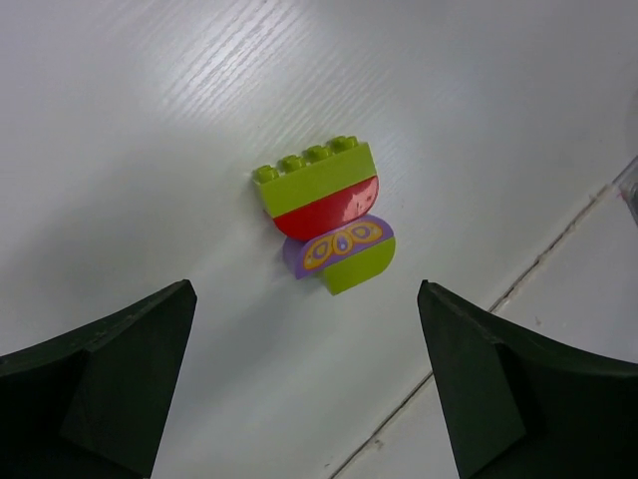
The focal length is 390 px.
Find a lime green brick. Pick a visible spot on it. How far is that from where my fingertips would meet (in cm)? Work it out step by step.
Where the fingertips would meet: pixel (305, 288), depth ≈ 14.9 cm
Lime green brick: pixel (329, 169), depth ≈ 20.7 cm
Ahead = object depth - fingertip depth = 20.7 - 14.9 = 5.8 cm
Right of the fingertips ≈ 1.0 cm
Down from the fingertips ≈ -5.6 cm
Distance = √(ahead² + right² + down²) = √(5.8² + 1.0² + (-5.6)²) = 8.1 cm
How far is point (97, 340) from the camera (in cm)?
8.8
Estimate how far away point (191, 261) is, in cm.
22.5
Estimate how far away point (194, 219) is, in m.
0.219
